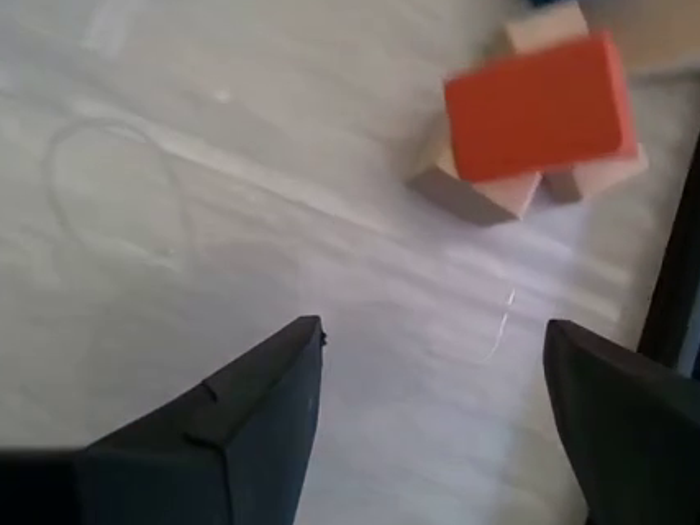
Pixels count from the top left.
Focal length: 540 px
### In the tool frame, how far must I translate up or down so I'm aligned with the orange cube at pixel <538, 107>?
You'd move 0.043 meters up.

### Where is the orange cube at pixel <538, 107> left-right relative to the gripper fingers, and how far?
Roughly 0.030 meters right.

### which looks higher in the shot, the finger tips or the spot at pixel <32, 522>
In the shot, the finger tips appear higher than the spot at pixel <32, 522>.

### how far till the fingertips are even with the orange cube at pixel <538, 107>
0.051 meters forward.

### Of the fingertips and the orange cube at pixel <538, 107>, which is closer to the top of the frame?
The orange cube at pixel <538, 107> is nearer the top of the frame than the fingertips.

